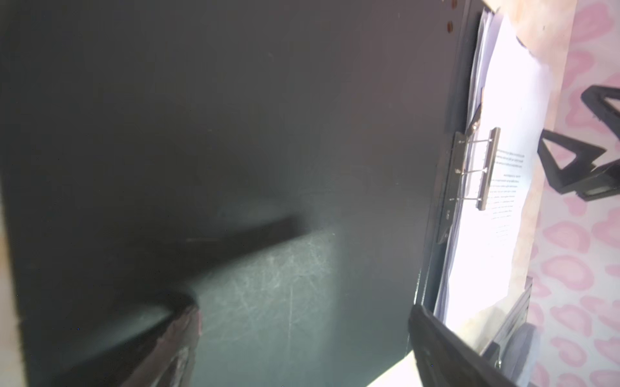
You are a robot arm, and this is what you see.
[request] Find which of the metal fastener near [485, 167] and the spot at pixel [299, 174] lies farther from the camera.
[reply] The metal fastener near [485, 167] is further away.
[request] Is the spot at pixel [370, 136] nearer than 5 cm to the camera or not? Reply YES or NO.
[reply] NO
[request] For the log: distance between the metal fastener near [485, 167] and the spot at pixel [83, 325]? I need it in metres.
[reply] That's roughly 0.279 m.
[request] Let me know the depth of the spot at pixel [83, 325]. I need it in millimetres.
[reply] The camera is 75 mm from the spot at pixel [83, 325].
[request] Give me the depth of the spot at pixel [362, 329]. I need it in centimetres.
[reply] Around 16.2 cm.
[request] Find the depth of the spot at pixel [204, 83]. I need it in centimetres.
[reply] Looks like 8.2 cm.
